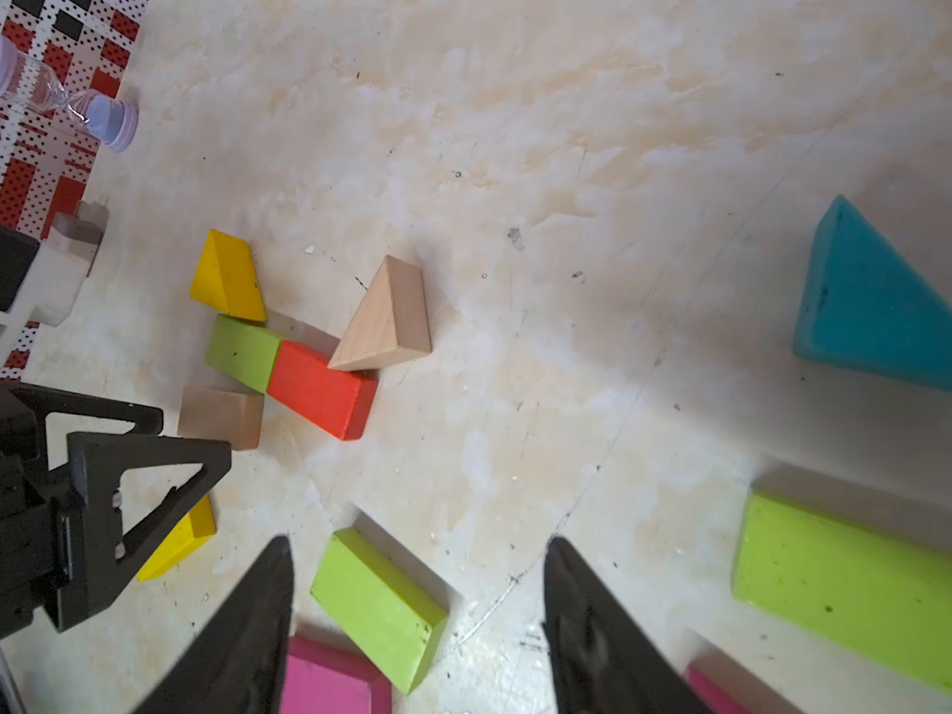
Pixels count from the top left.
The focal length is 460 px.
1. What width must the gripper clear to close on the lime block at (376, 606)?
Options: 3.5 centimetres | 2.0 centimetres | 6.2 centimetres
3.5 centimetres
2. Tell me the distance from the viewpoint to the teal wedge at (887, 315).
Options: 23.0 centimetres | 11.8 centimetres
11.8 centimetres
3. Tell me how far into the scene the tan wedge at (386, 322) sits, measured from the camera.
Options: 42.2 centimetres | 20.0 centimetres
20.0 centimetres
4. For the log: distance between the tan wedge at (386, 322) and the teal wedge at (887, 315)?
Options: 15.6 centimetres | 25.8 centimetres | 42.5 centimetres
15.6 centimetres
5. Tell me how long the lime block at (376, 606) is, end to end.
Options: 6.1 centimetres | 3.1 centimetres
6.1 centimetres
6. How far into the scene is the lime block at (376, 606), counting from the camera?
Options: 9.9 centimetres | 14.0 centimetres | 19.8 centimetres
19.8 centimetres
